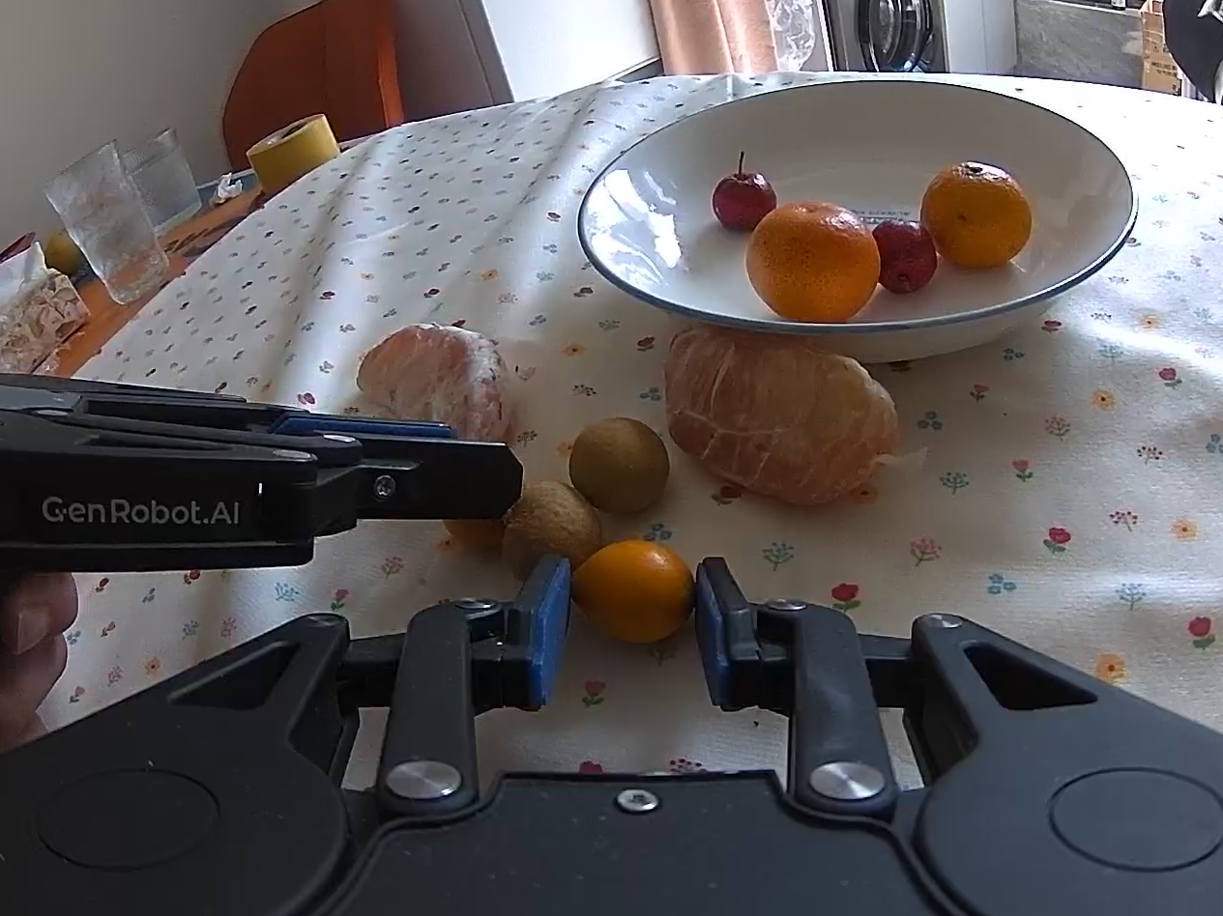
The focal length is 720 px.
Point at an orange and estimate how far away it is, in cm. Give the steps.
Location: (811, 260)
Edges: (746, 262), (880, 262)
Span in pixels = 880 - 746 = 134 px
Actual span ~ 4.3 cm
Distance from the camera = focal length * actual span / span in pixels = 720 * 4.3 / 134 = 23.1 cm
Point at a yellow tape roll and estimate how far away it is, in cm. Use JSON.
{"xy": [285, 156], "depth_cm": 55.2}
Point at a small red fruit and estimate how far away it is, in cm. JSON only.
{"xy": [908, 256], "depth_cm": 22.6}
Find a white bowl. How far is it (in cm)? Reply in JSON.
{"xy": [865, 147], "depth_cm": 30.8}
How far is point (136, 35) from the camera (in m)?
0.99
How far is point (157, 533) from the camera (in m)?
0.09
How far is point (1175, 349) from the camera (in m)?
0.19
